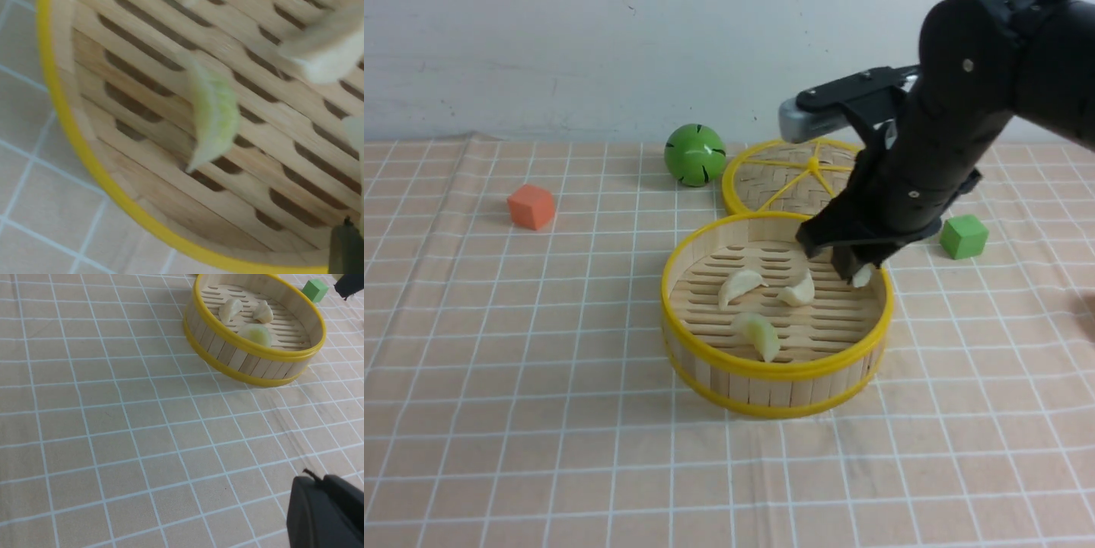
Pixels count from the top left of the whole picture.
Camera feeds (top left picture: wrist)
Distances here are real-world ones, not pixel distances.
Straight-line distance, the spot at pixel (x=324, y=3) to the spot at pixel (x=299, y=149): 8cm.
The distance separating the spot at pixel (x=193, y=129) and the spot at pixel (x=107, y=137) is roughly 5cm.
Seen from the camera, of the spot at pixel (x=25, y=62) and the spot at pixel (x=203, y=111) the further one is the spot at pixel (x=25, y=62).
